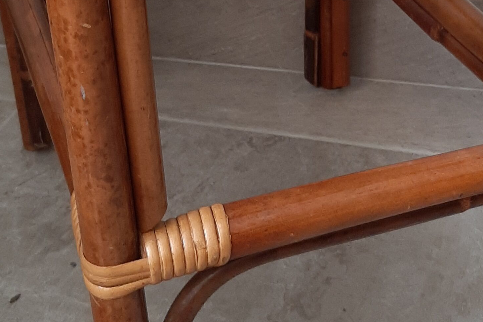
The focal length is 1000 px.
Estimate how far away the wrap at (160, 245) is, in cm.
50.1
